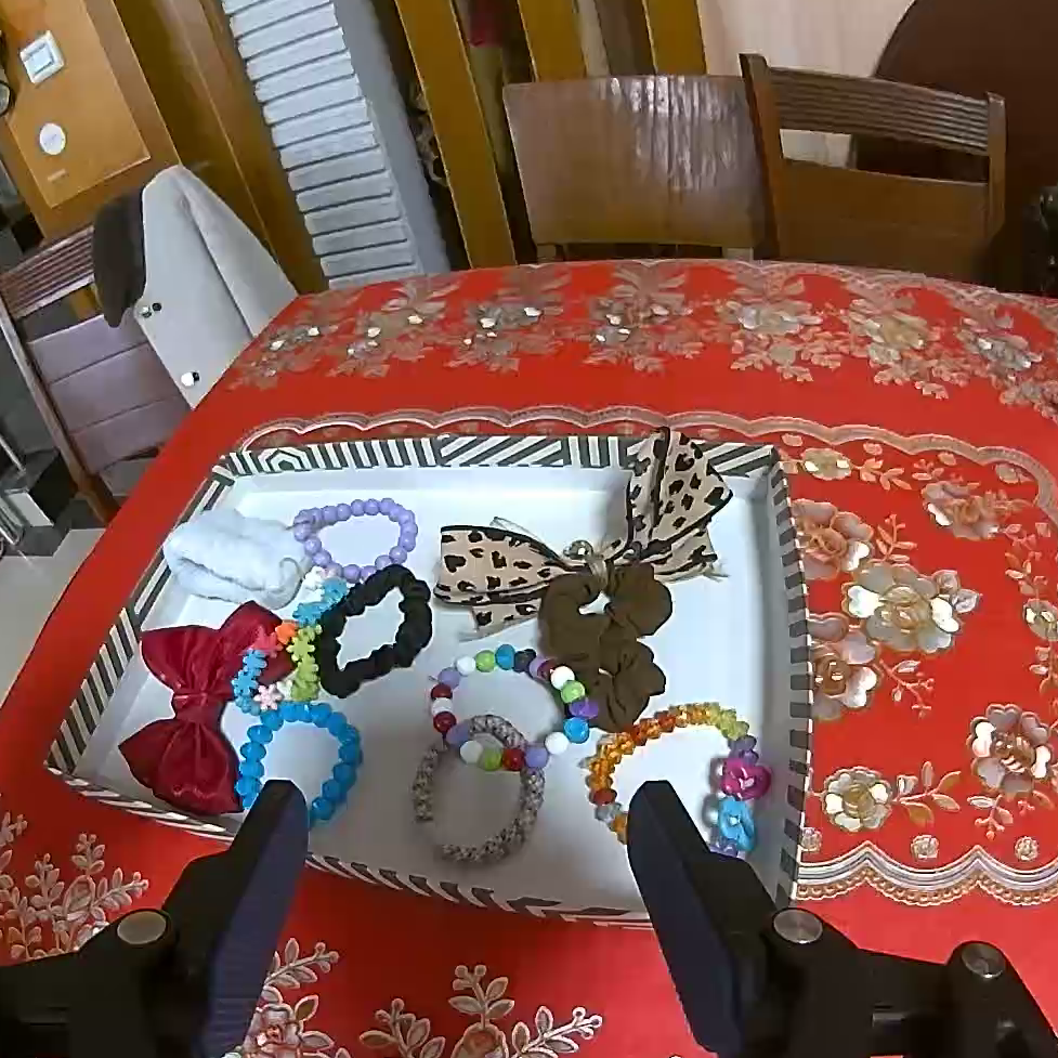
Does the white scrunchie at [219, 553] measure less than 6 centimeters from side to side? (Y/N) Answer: Y
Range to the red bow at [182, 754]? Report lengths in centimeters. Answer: 28.8 centimeters
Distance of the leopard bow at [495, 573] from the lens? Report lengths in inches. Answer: 11.4 inches
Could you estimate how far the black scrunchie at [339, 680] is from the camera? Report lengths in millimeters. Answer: 307 millimeters
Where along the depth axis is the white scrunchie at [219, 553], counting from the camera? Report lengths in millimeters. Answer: 341 millimeters
